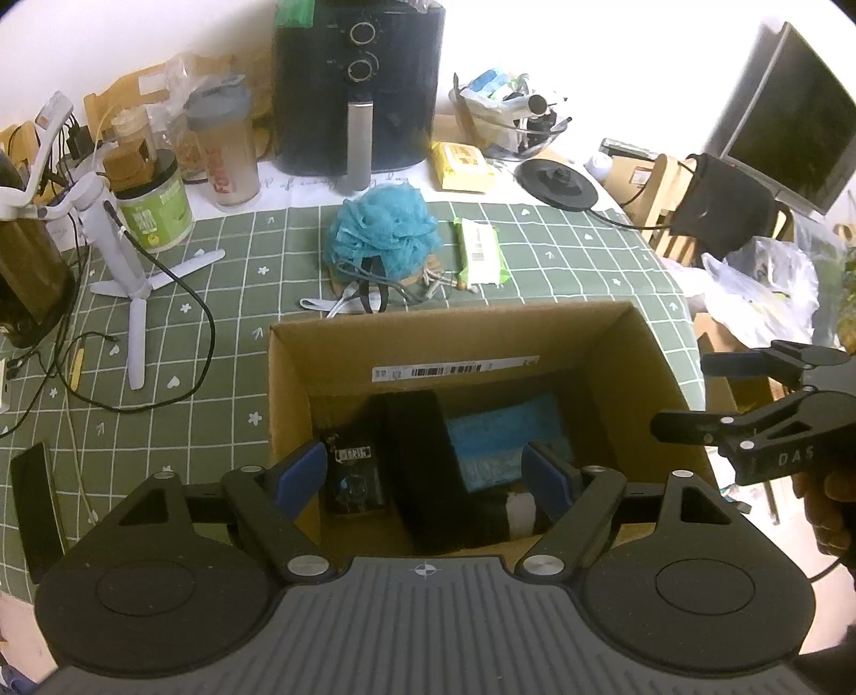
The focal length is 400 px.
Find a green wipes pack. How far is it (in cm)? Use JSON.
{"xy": [479, 252], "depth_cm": 49.4}
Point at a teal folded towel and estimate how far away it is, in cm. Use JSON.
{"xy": [503, 433], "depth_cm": 36.4}
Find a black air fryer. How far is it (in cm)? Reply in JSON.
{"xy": [359, 86], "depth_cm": 44.1}
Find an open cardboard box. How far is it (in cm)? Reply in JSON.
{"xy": [455, 326], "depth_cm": 25.9}
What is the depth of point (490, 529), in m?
0.303
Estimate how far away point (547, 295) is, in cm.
49.8
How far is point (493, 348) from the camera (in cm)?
28.7
